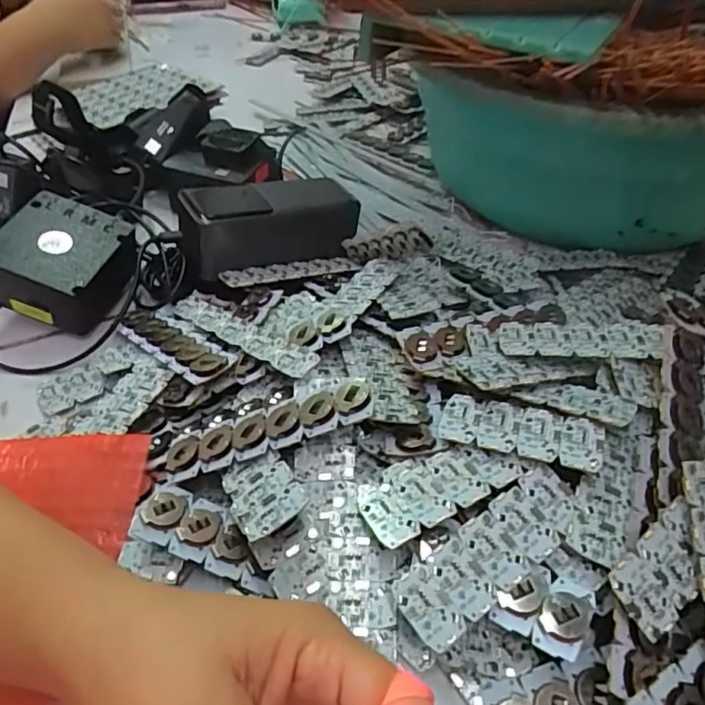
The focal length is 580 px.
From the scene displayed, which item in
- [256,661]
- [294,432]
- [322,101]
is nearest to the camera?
[256,661]

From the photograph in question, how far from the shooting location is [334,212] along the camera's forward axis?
425 millimetres

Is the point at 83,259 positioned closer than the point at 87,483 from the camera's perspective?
No

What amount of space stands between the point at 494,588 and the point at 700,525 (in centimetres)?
8.3

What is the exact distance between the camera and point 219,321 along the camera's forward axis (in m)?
0.362

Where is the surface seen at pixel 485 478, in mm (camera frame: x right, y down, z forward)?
(59, 56, 256)

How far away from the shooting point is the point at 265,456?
277mm

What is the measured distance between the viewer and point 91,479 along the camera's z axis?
0.958 ft

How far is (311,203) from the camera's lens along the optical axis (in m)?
0.432

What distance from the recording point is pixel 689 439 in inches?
10.20

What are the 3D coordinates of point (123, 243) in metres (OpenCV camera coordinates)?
(-0.158, -0.076, 0.401)

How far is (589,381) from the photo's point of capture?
29.3 centimetres

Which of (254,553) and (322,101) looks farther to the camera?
(322,101)

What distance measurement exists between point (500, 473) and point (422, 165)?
1.270 feet

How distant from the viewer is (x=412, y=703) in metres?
0.171

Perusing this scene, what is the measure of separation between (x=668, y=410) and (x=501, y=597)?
11.4 centimetres

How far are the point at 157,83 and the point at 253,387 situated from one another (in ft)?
1.466

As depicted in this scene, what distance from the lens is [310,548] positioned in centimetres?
26.0

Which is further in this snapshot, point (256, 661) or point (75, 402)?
point (75, 402)

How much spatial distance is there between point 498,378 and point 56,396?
0.264 metres

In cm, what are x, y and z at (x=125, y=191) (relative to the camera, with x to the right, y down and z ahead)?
(-19.6, -13.8, 49.9)

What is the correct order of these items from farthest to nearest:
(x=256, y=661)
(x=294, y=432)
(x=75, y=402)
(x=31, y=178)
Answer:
1. (x=31, y=178)
2. (x=75, y=402)
3. (x=294, y=432)
4. (x=256, y=661)

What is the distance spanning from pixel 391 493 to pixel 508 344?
106 millimetres
